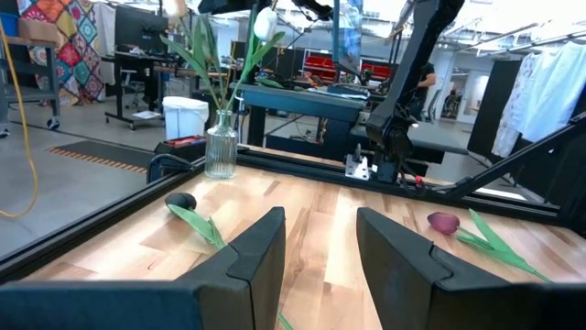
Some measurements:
- Sweeping your eyes across from the left edge, would the maroon tulip near (444, 221) be seen after or before the midpoint?
- after
- If you cut the photo in half but wanted to keep the leaf near (497, 243), which half would you throw away, left or right?
- left
